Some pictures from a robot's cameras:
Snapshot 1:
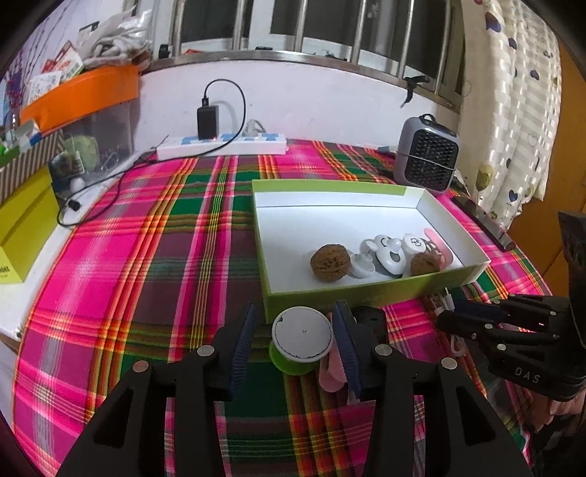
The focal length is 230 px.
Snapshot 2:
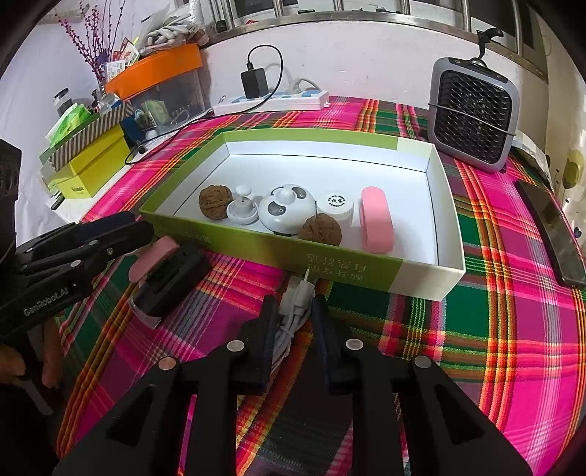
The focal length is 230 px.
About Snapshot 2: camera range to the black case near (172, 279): 5.3 in.
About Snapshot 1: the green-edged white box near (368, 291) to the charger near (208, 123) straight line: 15.7 in.
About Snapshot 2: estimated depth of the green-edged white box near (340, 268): 4.9 in.
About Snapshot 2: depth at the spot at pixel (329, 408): 3.6 in.
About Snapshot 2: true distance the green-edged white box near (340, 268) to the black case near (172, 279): 4.2 in.
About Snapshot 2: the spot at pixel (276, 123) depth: 13.0 in.
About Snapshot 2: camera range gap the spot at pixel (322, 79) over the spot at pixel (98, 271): 12.1 in.
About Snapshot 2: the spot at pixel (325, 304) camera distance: 4.3 in.
